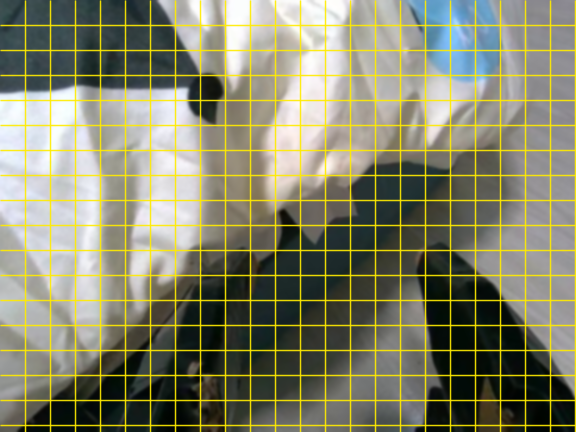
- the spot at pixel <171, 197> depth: 14.3 centimetres
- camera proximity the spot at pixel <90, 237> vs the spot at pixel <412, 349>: the spot at pixel <90, 237>
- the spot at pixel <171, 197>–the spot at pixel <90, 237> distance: 3.1 centimetres
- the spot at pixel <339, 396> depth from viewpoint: 47.0 centimetres
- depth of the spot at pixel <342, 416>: 45.9 centimetres
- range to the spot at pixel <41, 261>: 14.1 centimetres
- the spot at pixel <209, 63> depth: 13.6 centimetres
